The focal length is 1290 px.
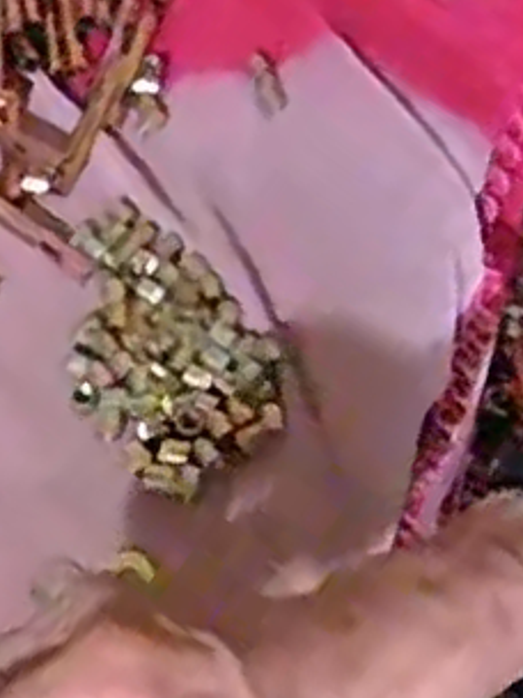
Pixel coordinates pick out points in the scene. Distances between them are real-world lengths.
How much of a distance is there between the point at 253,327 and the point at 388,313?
67mm

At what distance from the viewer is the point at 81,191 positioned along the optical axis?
0.652m

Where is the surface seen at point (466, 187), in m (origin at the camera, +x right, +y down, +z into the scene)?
(0.105, -0.083, 0.661)

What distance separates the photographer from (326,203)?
65.0 cm

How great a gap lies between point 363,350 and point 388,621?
0.837 feet

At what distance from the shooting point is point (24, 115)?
0.667 m

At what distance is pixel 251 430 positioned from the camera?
0.577m

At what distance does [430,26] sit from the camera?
29.36 inches

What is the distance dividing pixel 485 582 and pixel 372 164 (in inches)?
12.79

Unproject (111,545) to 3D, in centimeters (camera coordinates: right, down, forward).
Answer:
(-6.3, 8.1, 55.8)

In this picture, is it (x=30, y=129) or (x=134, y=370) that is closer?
(x=134, y=370)

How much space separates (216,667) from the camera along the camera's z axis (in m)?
0.348

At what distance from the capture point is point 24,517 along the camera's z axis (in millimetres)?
570

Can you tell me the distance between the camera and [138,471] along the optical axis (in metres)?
0.571

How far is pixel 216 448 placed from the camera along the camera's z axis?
57.4 cm

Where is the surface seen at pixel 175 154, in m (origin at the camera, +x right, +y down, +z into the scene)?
(-0.045, -0.101, 0.668)

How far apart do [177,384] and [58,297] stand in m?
0.079

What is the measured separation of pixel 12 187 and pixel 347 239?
0.171 metres

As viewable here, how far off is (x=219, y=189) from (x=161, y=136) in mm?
49
